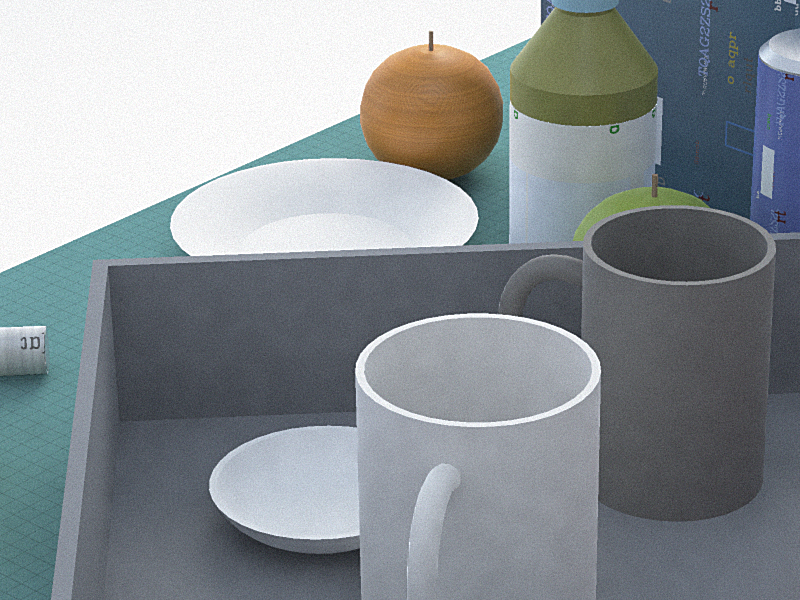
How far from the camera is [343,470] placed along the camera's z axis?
38.83 inches

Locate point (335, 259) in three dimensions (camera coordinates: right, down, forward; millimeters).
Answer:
(-26, -17, 1013)

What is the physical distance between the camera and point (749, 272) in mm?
925

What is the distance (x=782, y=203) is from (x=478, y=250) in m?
0.143

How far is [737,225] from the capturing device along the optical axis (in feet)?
3.181

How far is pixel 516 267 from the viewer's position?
1019 mm

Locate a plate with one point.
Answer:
(323, 209)

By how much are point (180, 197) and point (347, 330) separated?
0.256 meters

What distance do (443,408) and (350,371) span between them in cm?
13.6

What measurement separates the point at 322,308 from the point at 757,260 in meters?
0.181

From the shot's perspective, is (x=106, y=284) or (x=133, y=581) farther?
(x=106, y=284)

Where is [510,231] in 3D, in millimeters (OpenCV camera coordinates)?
(51, -32, 1156)

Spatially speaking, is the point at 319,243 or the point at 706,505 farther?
the point at 319,243

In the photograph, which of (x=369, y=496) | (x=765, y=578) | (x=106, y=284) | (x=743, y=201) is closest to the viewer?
(x=369, y=496)

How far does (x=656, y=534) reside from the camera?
3.122ft

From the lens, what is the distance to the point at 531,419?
82.2 centimetres

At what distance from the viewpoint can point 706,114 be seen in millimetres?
1181

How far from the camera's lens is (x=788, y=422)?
3.378 feet
